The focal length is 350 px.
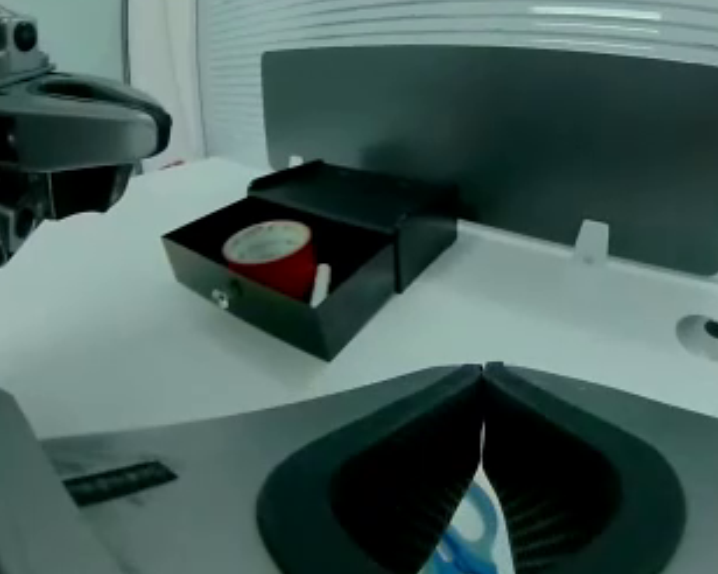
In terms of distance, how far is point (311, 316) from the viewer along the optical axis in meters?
0.29

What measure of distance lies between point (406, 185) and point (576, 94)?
0.24m

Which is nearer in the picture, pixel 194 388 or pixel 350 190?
pixel 194 388

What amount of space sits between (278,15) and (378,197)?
0.50 m

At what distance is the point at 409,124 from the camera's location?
453 millimetres

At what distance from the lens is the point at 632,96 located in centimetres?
24.1

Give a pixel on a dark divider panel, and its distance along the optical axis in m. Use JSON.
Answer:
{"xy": [511, 141], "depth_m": 0.362}

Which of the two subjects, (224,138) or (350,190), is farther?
(224,138)

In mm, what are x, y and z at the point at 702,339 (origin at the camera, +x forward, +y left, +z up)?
(234, -305, -74)

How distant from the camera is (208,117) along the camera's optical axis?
95.0 cm

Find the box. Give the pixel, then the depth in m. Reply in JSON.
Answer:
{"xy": [306, 320], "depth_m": 0.294}

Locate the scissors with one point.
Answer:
(467,544)

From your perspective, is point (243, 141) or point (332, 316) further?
point (243, 141)

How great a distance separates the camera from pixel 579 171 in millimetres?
324

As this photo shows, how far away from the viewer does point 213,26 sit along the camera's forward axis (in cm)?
77.6

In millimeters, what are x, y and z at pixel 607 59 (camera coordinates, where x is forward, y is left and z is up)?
(239, -238, 222)

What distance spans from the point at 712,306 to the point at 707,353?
86mm

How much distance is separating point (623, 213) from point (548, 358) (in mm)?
198

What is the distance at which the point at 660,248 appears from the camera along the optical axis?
0.30m

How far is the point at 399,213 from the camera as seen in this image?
0.38 metres
